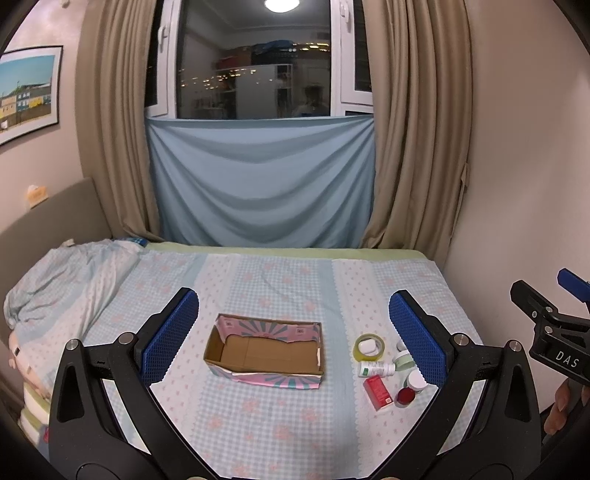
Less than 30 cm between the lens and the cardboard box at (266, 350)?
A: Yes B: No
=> B
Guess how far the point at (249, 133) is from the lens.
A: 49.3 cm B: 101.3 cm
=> B
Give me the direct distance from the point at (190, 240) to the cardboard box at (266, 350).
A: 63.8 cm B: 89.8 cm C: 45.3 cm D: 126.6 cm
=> B
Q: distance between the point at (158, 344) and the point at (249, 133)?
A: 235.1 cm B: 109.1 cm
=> B
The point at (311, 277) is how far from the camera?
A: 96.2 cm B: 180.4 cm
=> A
